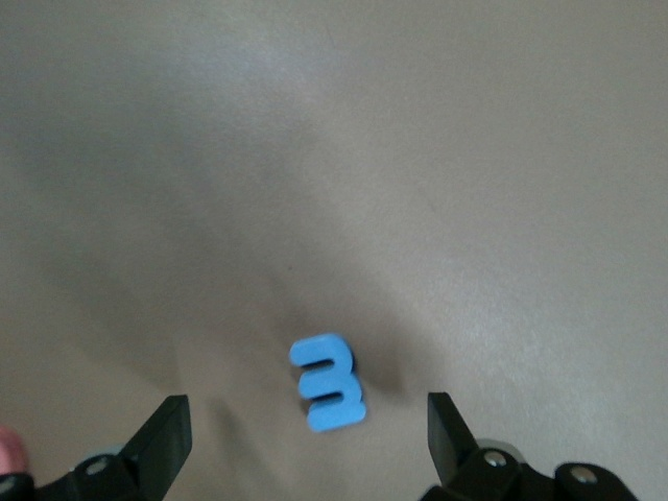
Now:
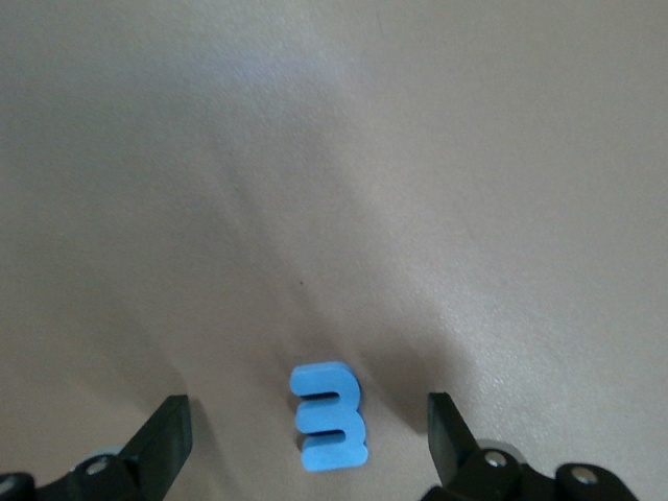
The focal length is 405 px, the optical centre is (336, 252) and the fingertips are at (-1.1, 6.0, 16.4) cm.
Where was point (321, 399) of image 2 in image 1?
[319, 367]
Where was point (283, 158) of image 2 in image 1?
[261, 161]
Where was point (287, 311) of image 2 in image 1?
[280, 292]
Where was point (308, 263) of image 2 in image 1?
[294, 250]
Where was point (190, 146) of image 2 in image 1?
[180, 162]
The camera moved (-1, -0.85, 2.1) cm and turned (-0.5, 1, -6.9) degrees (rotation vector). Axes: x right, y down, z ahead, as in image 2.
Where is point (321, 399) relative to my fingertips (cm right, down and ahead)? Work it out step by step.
In image 1: (319, 367)
Lens distortion: small
Without the rotation = (319, 367) rotated by (0.5, -1, 6.9) degrees = (299, 360)
Parallax in y = 360 - 399 = -39 px
Pixels from centre = 360 - 252 = 108 px
Depth = (focal length * move down - pixels from centre * move ahead) / parallax = (405 * (-0.85) - 108 * 2.1) / (-39) = (-344.25 - 226.8) / (-39) = -571.05 / (-39) = 14.6 cm
Right of the camera = (x - centre x) * depth / focal length = (321 - 336) * 14.6 / 405 = -0.5 cm
Down from the camera = (y - centre y) * depth / focal length = (399 - 252) * 14.6 / 405 = 5.3 cm
Offset = (right, down, depth) - fingertips = (-0.5, 5.3, 14.6) - (-1.1, 6.0, 16.4) = (0.6, -0.7, -1.8) cm
Between the fingers? yes
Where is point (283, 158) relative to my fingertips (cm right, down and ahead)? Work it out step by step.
In image 1: (261, 161)
Lens distortion: small
Without the rotation = (261, 161) rotated by (0.5, -1, 6.9) degrees = (265, 148)
Parallax in x = 265 - 283 = -18 px
Pixels from centre = 265 - 336 = -71 px
Depth = (focal length * move right - pixels from centre * move ahead) / parallax = (405 * (-1) - (-71) * 2.1) / (-18) = (-405 - (-149.1)) / (-18) = -255.9 / (-18) = 14.2 cm
Right of the camera = (x - centre x) * depth / focal length = (283 - 336) * 14.2 / 405 = -1.9 cm
Down from the camera = (y - centre y) * depth / focal length = (158 - 252) * 14.2 / 405 = -3.3 cm
Offset = (right, down, depth) - fingertips = (-1.9, -3.3, 14.2) - (-1.1, 6.0, 16.4) = (-0.8, -9.3, -2.2) cm
Between the fingers? no
